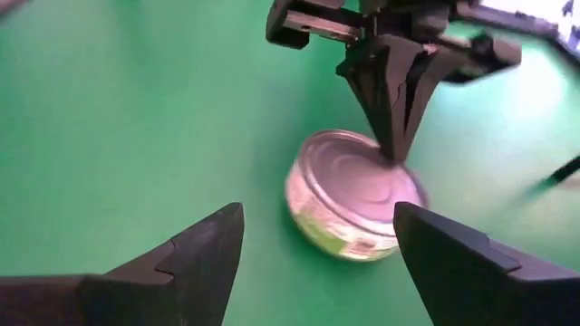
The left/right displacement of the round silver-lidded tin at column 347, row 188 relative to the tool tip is two centimetres to the right.
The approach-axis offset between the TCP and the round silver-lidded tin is seven centimetres.
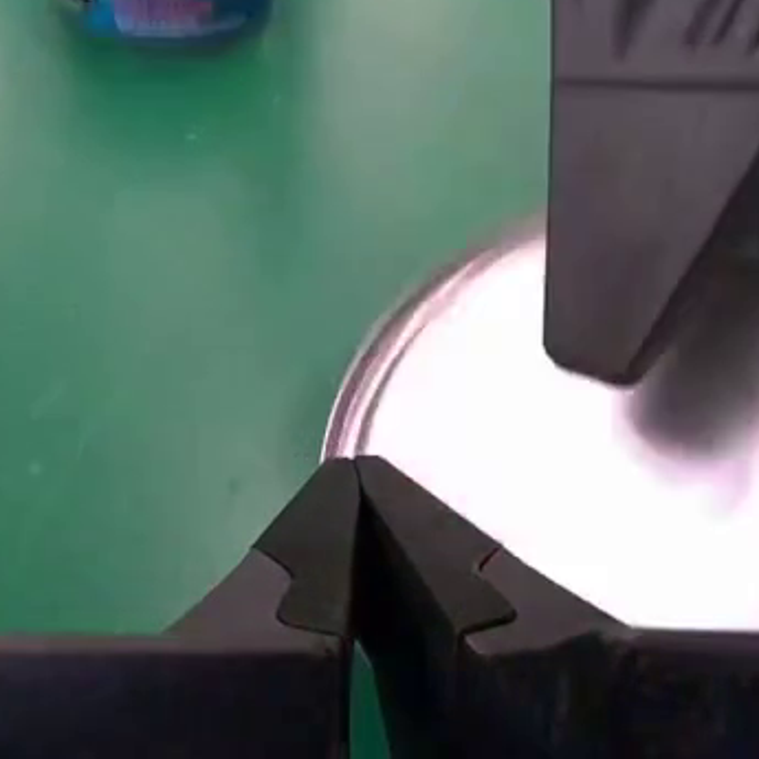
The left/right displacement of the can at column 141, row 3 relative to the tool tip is six centimetres to the left.
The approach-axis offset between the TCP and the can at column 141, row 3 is fourteen centimetres.
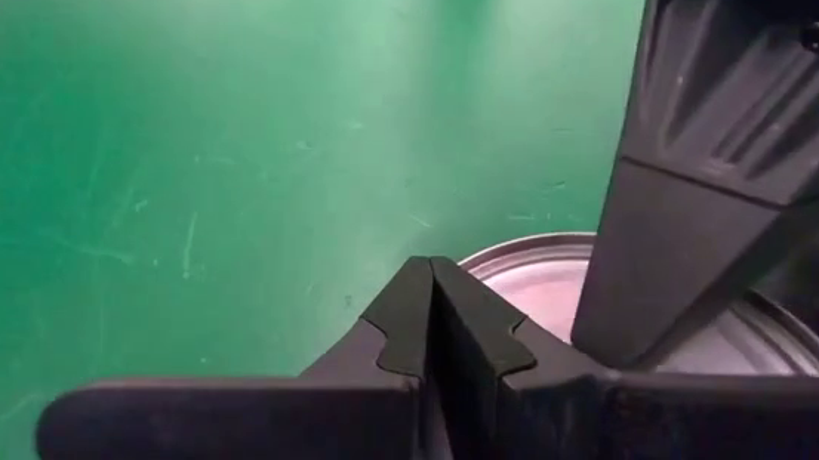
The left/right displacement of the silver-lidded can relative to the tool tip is six centimetres to the right.
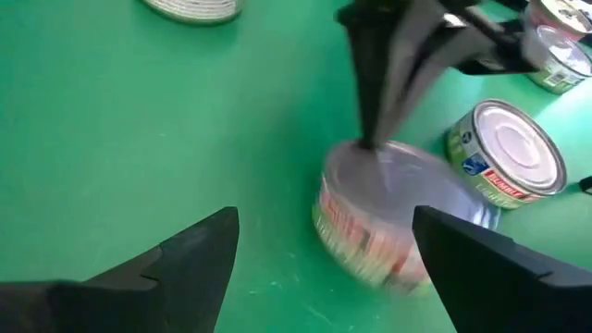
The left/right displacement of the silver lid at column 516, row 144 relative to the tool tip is fifteen centimetres to the right.
